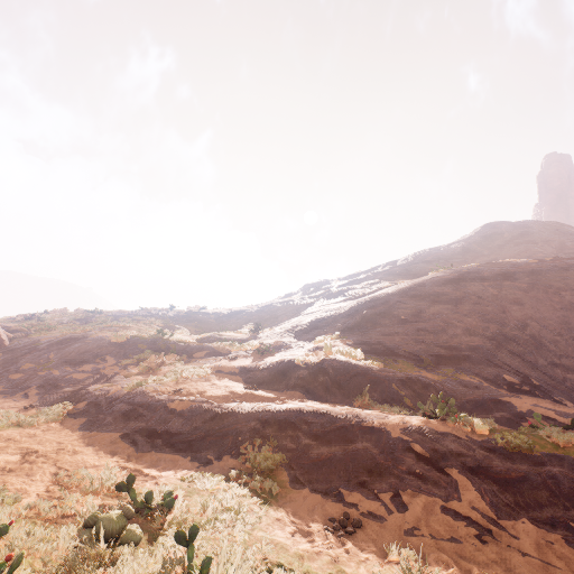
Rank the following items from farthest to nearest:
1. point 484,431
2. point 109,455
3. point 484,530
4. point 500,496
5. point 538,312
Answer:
point 538,312
point 109,455
point 484,431
point 500,496
point 484,530

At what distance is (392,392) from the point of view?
9675 millimetres

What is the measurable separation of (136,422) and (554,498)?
8204 millimetres

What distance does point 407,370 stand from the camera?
1105 cm

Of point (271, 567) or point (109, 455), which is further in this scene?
point (109, 455)

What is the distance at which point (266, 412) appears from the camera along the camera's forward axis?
8.00 meters

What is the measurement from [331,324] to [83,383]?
33.4 feet

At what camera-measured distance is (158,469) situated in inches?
263

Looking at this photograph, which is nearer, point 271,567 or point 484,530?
point 271,567

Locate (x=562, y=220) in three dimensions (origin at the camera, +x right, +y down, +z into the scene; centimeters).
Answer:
(5573, -1349, 7203)

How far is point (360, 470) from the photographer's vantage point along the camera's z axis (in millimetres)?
6120

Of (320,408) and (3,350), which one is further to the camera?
(3,350)

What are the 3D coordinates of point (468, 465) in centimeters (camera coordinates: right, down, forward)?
(294, 290, 597)

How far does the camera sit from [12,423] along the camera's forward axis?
30.2 feet

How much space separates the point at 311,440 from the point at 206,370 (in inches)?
254

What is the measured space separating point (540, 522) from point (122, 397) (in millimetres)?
9560

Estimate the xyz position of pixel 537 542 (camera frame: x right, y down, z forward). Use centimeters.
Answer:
(314, 319, 467)

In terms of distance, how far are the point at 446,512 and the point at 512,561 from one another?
36.0 inches

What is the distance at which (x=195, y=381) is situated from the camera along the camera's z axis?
11564 millimetres

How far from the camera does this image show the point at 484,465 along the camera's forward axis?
5.97 m

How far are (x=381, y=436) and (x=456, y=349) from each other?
22.9ft

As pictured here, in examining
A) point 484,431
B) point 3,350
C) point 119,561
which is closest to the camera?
point 119,561

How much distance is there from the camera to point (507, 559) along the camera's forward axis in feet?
14.3
